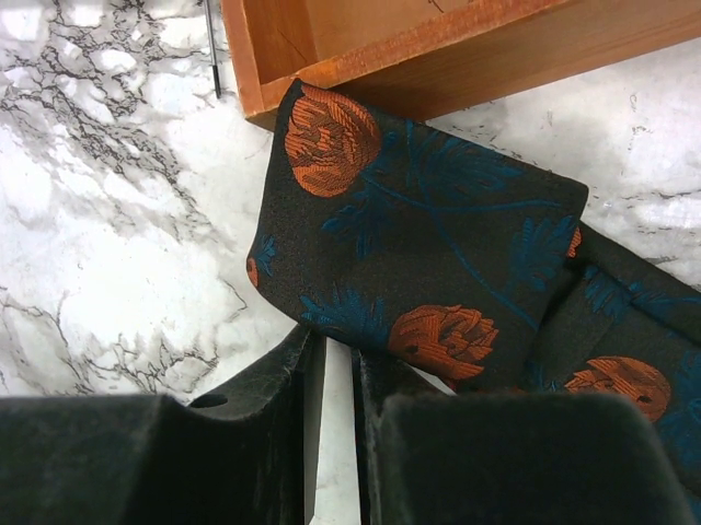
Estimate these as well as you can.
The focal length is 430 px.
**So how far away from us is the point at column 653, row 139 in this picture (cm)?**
11.8 cm

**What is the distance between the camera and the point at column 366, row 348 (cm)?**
10.1 cm

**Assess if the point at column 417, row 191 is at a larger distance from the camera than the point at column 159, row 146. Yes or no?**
no

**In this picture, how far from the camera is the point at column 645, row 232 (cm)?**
12.0 cm

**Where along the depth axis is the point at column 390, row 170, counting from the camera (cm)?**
9.2 cm

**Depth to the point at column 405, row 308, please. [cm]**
9.4 cm

